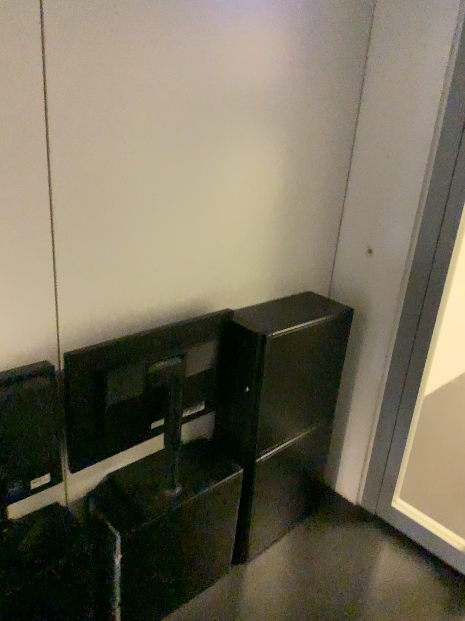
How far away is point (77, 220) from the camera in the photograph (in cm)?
126

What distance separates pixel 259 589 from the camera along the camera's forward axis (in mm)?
1798

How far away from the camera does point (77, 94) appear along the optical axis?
116 centimetres

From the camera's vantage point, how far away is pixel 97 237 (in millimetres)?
1312

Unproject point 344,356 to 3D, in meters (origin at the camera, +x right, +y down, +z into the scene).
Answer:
(0.46, 0.21, 2.09)

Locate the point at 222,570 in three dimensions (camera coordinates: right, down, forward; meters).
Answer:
(-0.03, 0.96, 1.87)

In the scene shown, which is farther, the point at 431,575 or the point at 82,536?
the point at 431,575

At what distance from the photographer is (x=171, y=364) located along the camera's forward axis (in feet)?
4.82

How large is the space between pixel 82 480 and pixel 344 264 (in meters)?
1.21

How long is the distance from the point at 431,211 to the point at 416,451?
147 cm

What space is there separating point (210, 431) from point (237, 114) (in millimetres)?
1015

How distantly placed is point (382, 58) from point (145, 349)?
1.25m

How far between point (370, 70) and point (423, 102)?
0.24m

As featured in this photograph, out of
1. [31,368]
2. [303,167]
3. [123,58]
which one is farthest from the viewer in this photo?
[303,167]

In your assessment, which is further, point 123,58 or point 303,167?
point 303,167

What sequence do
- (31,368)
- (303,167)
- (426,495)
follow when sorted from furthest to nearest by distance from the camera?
(426,495)
(303,167)
(31,368)

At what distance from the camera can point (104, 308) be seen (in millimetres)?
1399

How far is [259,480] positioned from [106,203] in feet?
3.60

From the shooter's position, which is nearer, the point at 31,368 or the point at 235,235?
the point at 31,368

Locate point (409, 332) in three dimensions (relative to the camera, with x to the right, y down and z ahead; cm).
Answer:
(66, 11, 190)

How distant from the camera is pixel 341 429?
7.18 ft

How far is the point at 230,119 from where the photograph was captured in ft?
4.82

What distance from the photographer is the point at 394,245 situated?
183cm
